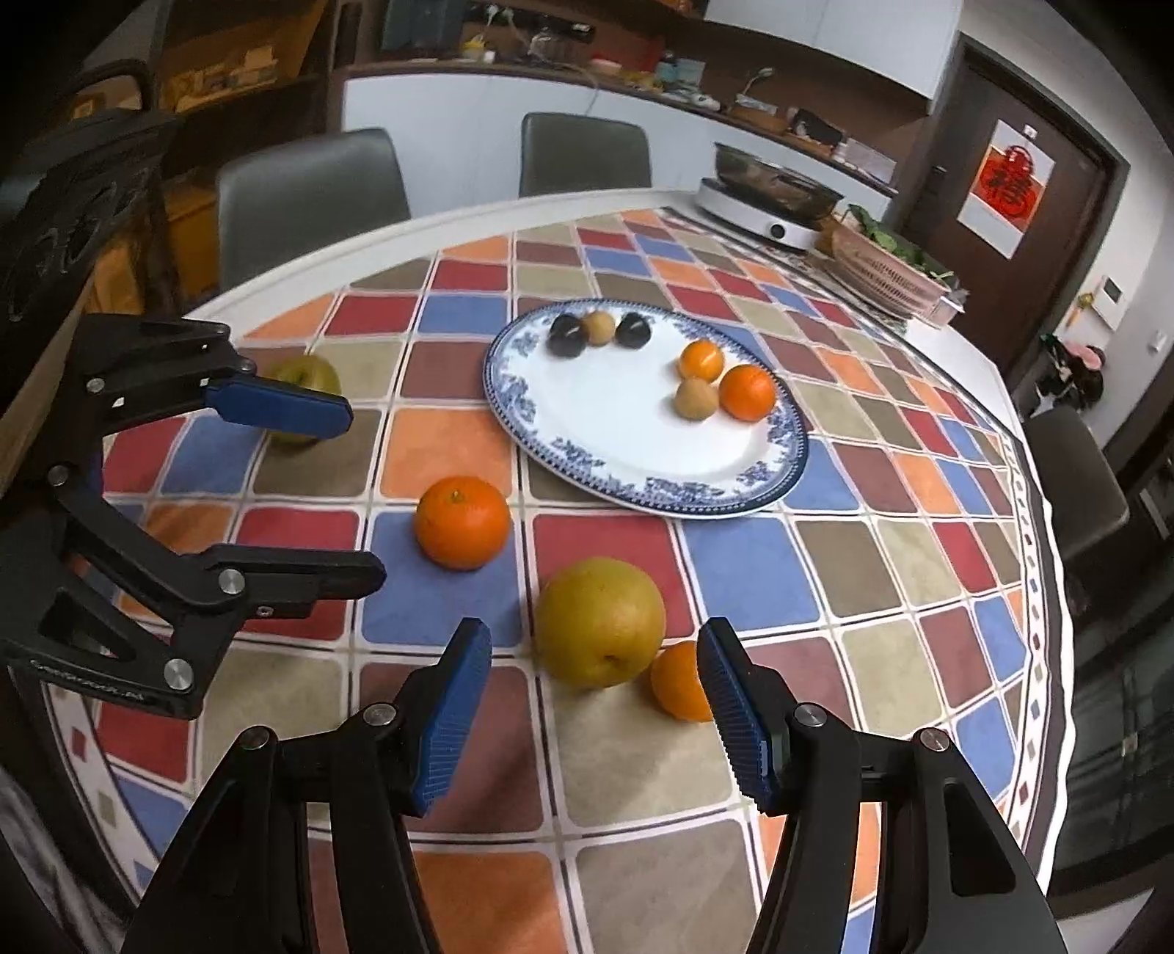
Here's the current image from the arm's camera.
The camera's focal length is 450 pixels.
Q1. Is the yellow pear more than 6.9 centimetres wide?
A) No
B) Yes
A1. A) No

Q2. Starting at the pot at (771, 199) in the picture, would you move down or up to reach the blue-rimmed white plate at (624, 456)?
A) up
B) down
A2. B) down

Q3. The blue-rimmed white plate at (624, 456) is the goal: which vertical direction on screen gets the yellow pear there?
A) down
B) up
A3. B) up

